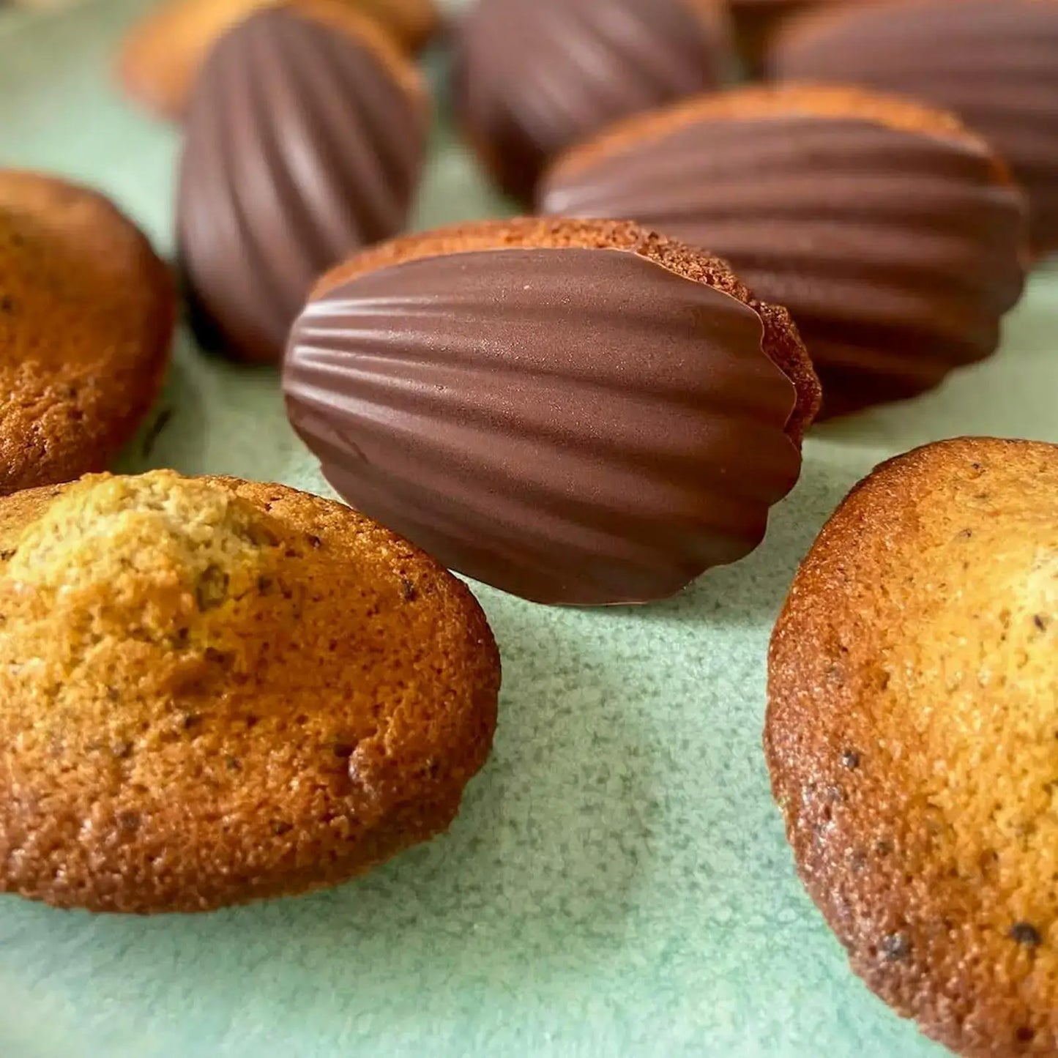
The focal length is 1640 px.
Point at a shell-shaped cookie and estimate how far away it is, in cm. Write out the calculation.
Position in the image: (551, 416)
Edge pixels: (289, 365), (796, 463)
Apparent size = √((796 - 289)² + (463 - 365)²) = 516 px
Physical size ≈ 7.0 cm
Distance from the camera = focal length · physical size / apparent size = 1640 · 7.0 / 516 = 22.2 cm
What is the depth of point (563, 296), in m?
0.221
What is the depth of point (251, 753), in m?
0.199
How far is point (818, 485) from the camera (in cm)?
24.2
